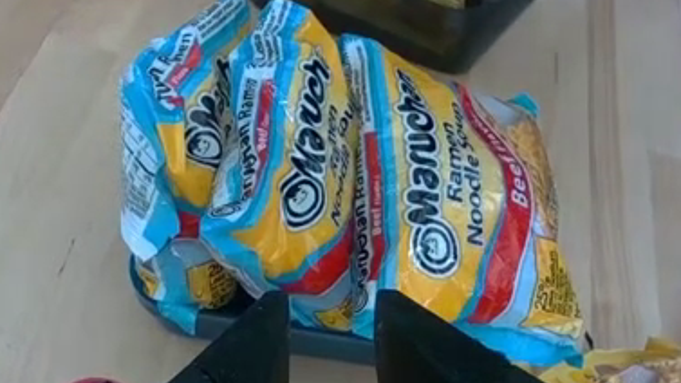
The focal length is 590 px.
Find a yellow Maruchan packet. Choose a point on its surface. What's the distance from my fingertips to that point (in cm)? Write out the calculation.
Where the fingertips would meet: at (329, 312), depth ~ 11.0 cm
Yellow Maruchan packet: at (275, 223), depth ~ 19.3 cm
Forward = object depth - fingertip depth = 19.3 - 11.0 = 8.3 cm
Right of the fingertips ~ -1.0 cm
Down from the fingertips ~ -1.5 cm
Straight-line distance = sqrt(forward**2 + right**2 + down**2) = sqrt(8.3**2 + (-1.0)**2 + (-1.5)**2) = 8.5 cm
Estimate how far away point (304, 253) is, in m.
0.206
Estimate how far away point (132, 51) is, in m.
0.385
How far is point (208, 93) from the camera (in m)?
0.236
